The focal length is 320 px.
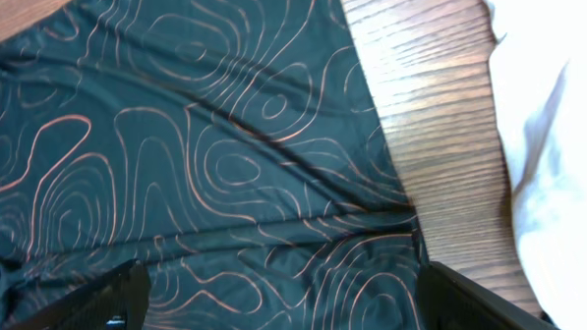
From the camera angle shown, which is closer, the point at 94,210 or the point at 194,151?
the point at 194,151

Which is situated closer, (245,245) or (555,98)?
(555,98)

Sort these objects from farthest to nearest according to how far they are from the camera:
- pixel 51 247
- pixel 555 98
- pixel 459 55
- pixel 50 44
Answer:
1. pixel 51 247
2. pixel 50 44
3. pixel 459 55
4. pixel 555 98

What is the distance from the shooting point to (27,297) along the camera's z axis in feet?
1.286

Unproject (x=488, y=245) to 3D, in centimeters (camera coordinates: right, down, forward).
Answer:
(15.4, 6.3, 25.7)

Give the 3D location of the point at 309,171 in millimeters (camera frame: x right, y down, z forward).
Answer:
(14, 6, 285)

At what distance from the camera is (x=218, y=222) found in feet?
1.027

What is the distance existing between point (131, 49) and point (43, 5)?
123 millimetres

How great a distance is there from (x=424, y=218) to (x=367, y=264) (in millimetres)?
63

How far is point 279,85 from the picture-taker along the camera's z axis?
28.1 centimetres

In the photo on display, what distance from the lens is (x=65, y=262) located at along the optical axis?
369mm

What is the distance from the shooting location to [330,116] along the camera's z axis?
0.898 ft

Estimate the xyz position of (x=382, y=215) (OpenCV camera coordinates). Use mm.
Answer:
(76, 43, 274)

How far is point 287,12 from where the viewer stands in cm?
27.1

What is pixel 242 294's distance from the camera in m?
0.317

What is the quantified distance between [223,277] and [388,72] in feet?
0.809

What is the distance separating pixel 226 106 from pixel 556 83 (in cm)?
25.4

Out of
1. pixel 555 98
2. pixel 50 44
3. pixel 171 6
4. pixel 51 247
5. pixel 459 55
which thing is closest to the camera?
pixel 555 98

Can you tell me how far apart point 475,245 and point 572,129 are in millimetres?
108

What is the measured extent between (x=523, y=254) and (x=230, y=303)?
254 millimetres

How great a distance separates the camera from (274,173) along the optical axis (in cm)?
29.2

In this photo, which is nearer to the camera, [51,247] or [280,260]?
[280,260]

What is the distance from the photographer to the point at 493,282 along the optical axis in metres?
0.260
